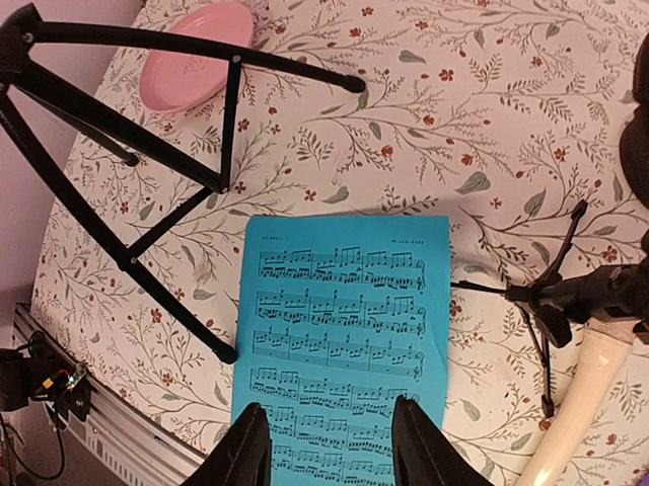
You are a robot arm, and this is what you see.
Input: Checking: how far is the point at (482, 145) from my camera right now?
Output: 29.8 centimeters
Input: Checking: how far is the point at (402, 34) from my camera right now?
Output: 34.4 centimeters
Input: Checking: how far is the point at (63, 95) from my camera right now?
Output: 16.2 centimeters
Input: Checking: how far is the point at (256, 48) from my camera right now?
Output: 40.4 centimeters
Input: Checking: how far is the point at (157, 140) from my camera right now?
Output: 25.2 centimeters
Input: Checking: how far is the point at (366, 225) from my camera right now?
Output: 30.6 centimeters
